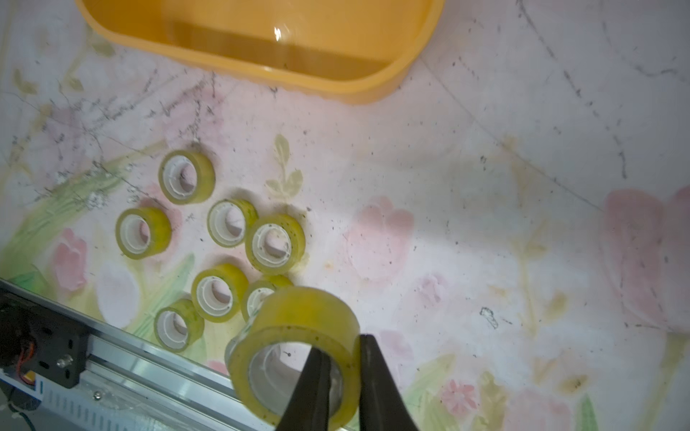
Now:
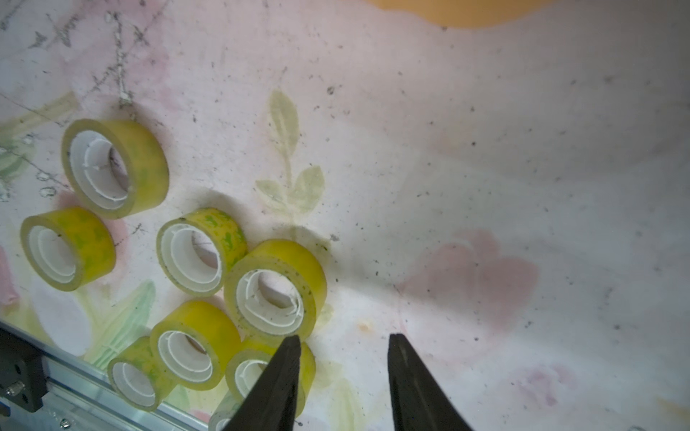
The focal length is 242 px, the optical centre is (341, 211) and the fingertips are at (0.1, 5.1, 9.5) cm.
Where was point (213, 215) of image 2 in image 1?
[241, 200]
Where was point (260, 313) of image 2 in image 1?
[266, 257]
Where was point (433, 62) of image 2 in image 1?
[350, 119]
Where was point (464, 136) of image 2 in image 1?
[367, 150]
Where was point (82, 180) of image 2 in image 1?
[167, 184]
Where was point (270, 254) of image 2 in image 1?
[273, 216]
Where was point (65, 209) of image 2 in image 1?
[144, 208]
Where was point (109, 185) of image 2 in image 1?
[179, 188]
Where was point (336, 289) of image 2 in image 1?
[310, 241]
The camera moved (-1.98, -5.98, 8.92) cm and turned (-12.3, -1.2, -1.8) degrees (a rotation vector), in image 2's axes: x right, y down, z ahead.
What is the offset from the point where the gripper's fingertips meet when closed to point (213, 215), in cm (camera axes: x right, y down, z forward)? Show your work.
Match in image 1: (241, 200)
Lens distortion: small
With the camera's turn undone = (241, 200) rotated by (12.3, 1.2, 1.8) degrees = (245, 144)
Parallax in y = 144 − 215 = -71 px
Pixels from centre = 144 − 211 = -67 px
Depth = (focal length × move down − pixels from centre × move ahead) / parallax = (242 × (-5.98) − (-67) × 8.92) / (-71) = (-1447.16 − (-597.64)) / (-71) = -849.52 / (-71) = 12.0 cm
Right of the camera = (x − centre x) × depth / focal length = (213 − 341) × 12.0 / 242 = -6.3 cm
Down from the camera = (y − centre y) × depth / focal length = (215 − 211) × 12.0 / 242 = 0.2 cm
From the fingertips = (right, down, depth) − fingertips = (-6.3, 0.2, 12.0) − (0.1, 5.1, 9.5) = (-6.4, -4.9, 2.5) cm
Between the fingers? no
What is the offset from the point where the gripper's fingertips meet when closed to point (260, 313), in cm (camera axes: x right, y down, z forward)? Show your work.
Match in image 1: (266, 257)
Lens distortion: small
With the camera's turn undone = (266, 257) rotated by (12.3, 1.2, 1.8) degrees = (272, 202)
Parallax in y = 202 − 313 = -111 px
Pixels from centre = 202 − 211 = -9 px
Depth = (focal length × move down − pixels from centre × move ahead) / parallax = (242 × (-5.98) − (-9) × 8.92) / (-111) = (-1447.16 − (-80.28)) / (-111) = -1366.88 / (-111) = 12.3 cm
Right of the camera ≈ -4.1 cm
Down from the camera ≈ 4.8 cm
From the fingertips = (right, down, depth) − fingertips = (-4.1, 4.8, 12.3) − (0.1, 5.1, 9.5) = (-4.2, -0.3, 2.8) cm
Between the fingers? no
